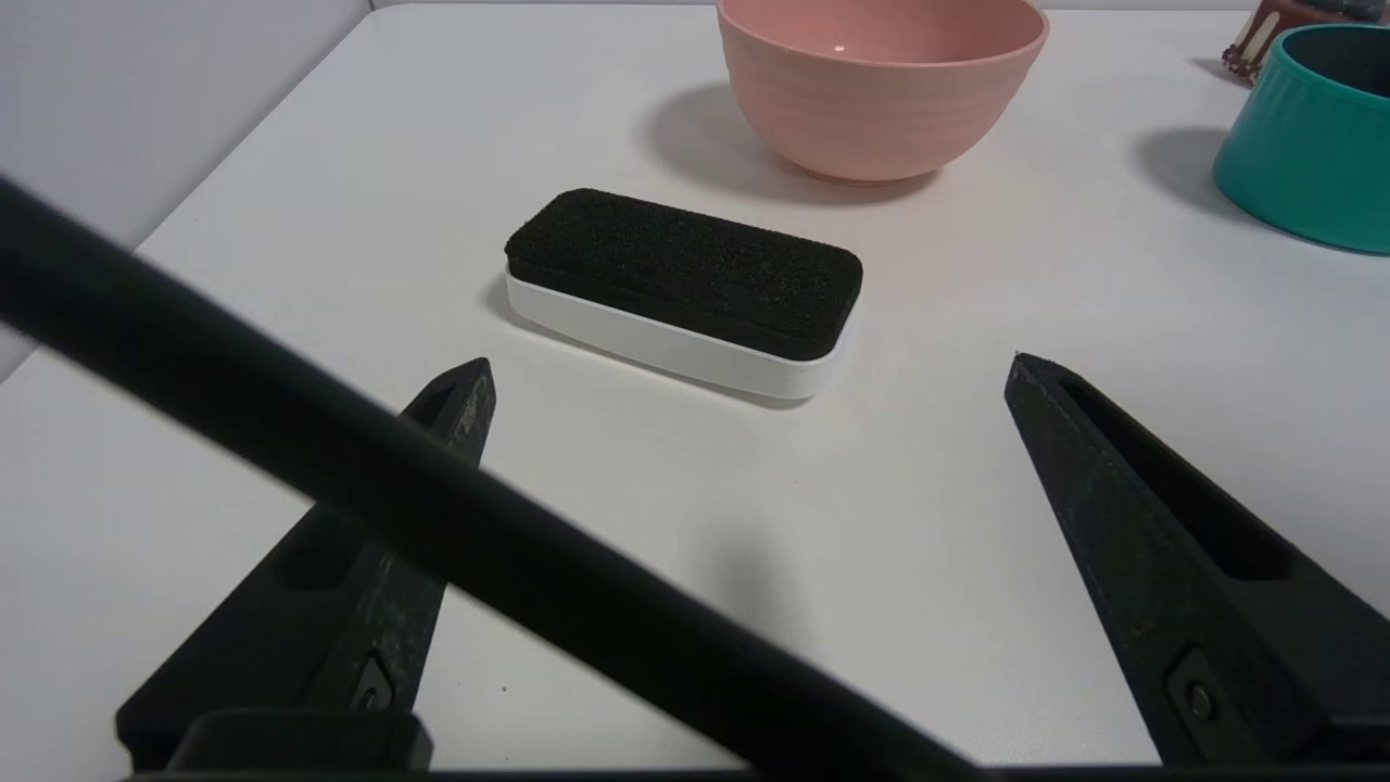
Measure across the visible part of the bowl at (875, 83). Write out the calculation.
Real size ≈ 12.1 cm
Edges: (733, 91), (1015, 91)
Size in the image = 1015 − 733 = 282 px
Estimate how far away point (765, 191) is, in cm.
34.4
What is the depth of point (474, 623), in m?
0.183
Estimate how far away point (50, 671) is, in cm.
17.4
